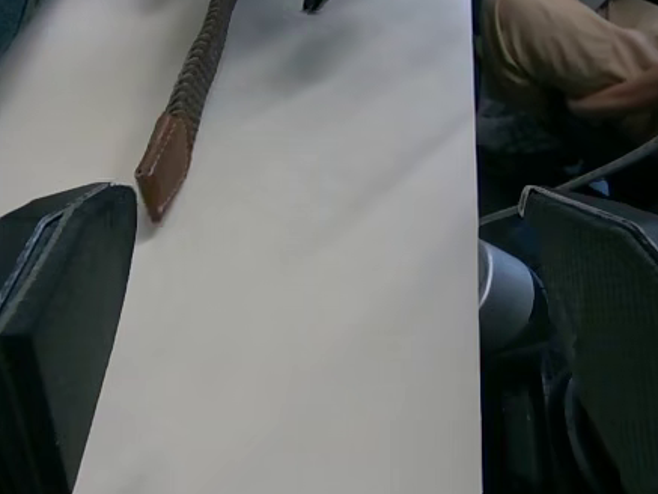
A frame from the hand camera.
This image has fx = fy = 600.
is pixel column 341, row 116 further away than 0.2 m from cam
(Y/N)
Y.

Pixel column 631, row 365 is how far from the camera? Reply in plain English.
I'd estimate 0.076 m.

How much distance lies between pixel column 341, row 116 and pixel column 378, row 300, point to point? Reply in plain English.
Looks like 0.094 m.

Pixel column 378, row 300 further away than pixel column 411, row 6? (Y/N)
N.

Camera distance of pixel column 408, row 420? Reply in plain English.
0.202 m.

